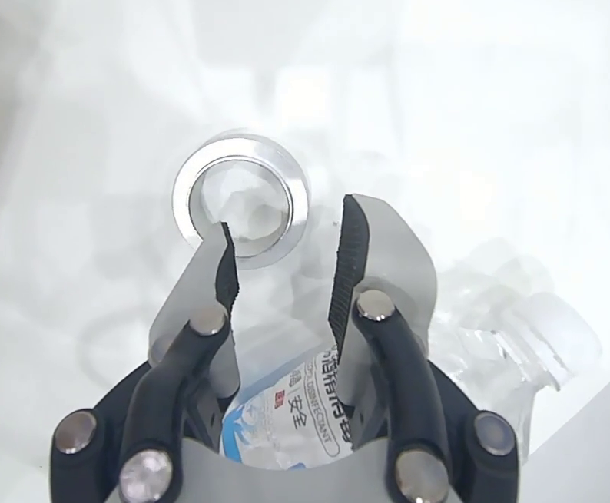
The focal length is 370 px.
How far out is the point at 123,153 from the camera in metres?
0.137

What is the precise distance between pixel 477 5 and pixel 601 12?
0.048 meters

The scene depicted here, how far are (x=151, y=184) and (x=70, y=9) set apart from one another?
0.067m

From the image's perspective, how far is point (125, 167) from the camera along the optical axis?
0.458 feet

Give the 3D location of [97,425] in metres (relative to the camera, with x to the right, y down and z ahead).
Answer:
(-0.039, 0.033, 0.072)

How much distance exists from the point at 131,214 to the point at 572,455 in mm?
1224

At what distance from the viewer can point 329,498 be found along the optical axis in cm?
6.6

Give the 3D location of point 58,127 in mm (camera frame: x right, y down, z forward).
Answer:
(-92, -44, 133)

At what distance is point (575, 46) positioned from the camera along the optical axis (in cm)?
12.6

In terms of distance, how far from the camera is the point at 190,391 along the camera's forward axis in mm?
77

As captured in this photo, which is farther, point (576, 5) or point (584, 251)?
point (584, 251)

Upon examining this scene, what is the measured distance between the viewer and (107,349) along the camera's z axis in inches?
6.96

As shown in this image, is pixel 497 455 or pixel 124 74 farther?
pixel 124 74

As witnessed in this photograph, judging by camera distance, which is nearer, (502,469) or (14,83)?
(502,469)

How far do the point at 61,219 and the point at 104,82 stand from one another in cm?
5.9

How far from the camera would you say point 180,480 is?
0.216ft

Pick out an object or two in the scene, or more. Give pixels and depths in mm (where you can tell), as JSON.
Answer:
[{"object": "silver ring", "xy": [240, 197]}, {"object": "clear bottle", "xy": [288, 408]}, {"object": "white table", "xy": [512, 33], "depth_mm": 124}]

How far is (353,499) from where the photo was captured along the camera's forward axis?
66 mm
